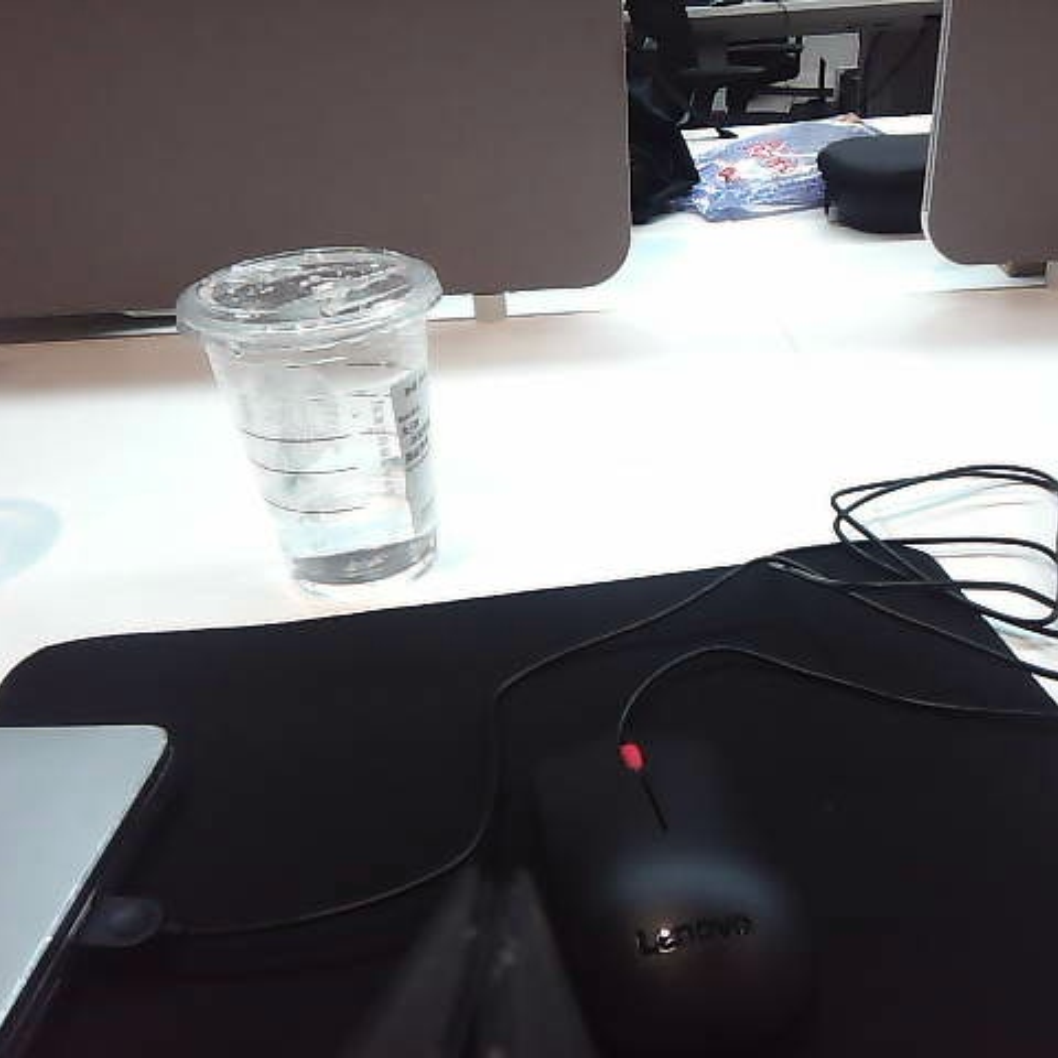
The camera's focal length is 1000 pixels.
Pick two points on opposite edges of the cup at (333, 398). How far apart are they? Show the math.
Actual size ≈ 13.3 cm
Edges: (295, 252), (380, 576)
Size in the image = sqrt((380 - 295)^2 + (576 - 252)^2) = 335 px
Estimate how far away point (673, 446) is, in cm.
52.4
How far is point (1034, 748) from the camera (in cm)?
31.2
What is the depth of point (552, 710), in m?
0.339
